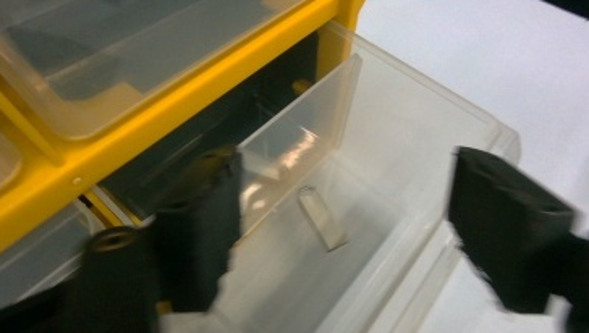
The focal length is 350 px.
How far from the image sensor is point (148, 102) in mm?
107

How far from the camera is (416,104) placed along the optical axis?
0.154m

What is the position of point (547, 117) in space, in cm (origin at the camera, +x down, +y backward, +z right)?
(-4.0, -26.9, 20.4)

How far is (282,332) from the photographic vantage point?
0.185 m

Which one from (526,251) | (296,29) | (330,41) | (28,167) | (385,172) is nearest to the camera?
(526,251)

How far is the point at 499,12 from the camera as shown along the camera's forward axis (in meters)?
0.347

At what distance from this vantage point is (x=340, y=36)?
0.157 m

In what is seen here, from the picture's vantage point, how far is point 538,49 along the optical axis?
0.315m

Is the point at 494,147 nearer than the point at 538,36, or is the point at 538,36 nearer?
the point at 494,147

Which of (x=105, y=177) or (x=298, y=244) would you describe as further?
(x=298, y=244)

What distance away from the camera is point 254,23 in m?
0.125

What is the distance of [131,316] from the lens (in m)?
0.053

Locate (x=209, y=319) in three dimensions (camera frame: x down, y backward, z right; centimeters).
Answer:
(8.0, -18.8, -4.4)

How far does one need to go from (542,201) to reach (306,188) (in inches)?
6.64

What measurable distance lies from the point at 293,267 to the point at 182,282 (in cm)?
13.4

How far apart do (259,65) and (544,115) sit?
25.4 centimetres

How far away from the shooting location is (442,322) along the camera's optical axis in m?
0.187

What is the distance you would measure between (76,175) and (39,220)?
1.5 cm

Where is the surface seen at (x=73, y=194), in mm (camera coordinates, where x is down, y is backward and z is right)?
(8, -102, -62)

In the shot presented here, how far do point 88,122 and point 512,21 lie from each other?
0.390 metres

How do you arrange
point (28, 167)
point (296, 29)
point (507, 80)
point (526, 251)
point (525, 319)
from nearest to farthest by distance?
point (526, 251) < point (28, 167) < point (296, 29) < point (525, 319) < point (507, 80)

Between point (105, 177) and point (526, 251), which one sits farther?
point (105, 177)
